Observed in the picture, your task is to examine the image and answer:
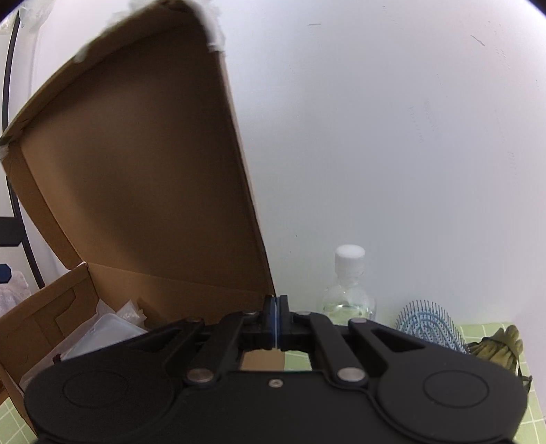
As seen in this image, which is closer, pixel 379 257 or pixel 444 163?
pixel 444 163

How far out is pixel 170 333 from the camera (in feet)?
0.24

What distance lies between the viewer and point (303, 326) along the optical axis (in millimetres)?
93

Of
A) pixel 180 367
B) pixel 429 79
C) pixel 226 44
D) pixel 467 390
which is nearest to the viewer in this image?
pixel 467 390

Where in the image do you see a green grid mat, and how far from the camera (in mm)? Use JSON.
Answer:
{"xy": [486, 329], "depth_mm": 242}

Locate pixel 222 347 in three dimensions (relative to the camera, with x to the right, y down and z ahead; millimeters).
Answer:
(-15, 35, 66)

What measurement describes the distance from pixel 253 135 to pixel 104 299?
30.9 cm

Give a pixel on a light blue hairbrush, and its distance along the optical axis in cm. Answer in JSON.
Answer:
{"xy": [431, 326], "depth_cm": 23.0}

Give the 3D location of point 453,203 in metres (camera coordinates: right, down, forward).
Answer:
(0.198, -0.023, 0.232)

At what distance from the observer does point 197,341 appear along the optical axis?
7.6cm

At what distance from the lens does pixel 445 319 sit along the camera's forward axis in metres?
0.23

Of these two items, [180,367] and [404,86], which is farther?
[404,86]

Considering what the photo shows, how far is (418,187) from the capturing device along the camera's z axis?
0.24 metres

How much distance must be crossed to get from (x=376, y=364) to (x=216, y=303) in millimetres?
191

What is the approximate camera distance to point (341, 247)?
0.22 metres

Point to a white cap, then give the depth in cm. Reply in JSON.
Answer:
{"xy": [349, 259], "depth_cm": 21.0}

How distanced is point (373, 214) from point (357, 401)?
0.794ft

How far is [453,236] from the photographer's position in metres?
0.24

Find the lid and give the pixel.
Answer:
(141,177)

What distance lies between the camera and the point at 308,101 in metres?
0.25

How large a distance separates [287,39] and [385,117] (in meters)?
0.13
